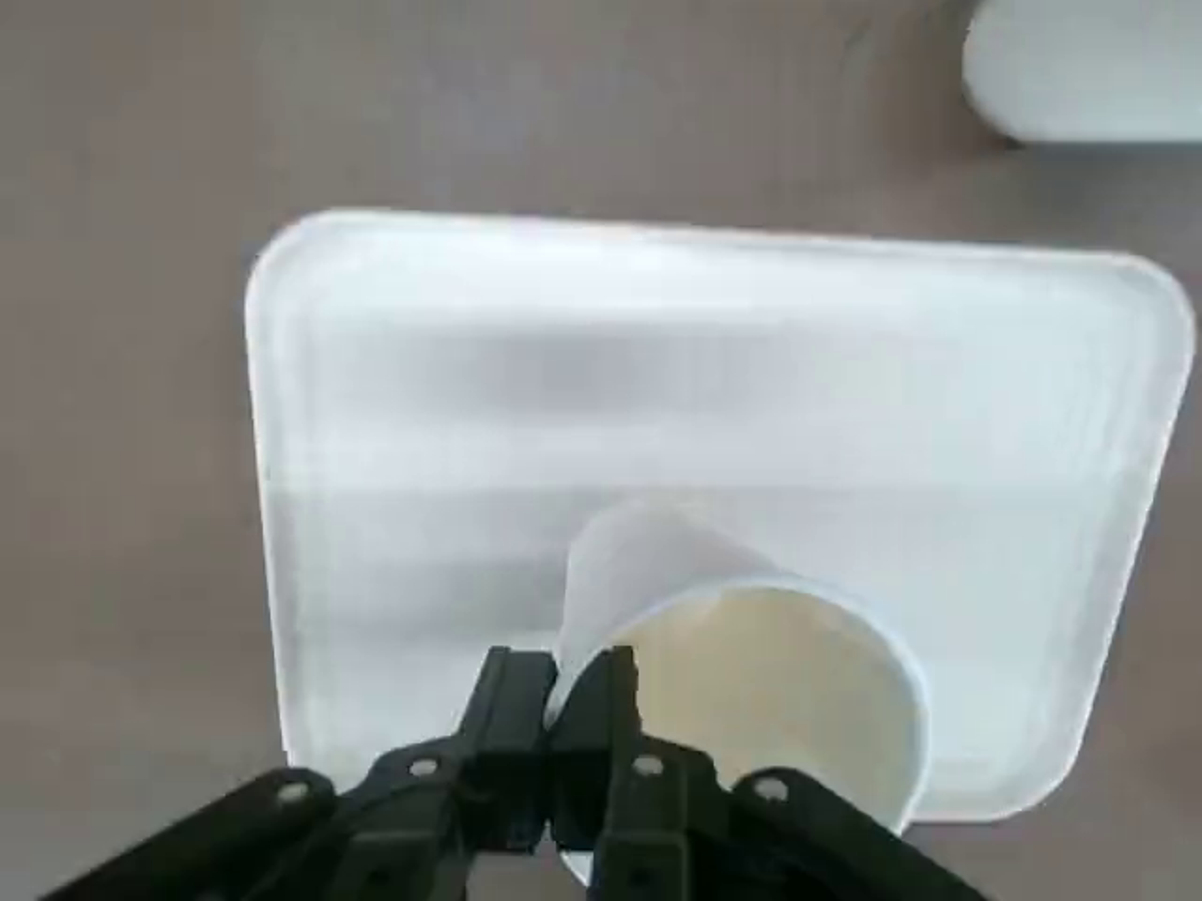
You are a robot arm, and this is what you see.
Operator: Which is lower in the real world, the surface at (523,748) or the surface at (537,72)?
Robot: surface at (537,72)
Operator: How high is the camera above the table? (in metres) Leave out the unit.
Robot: 0.240
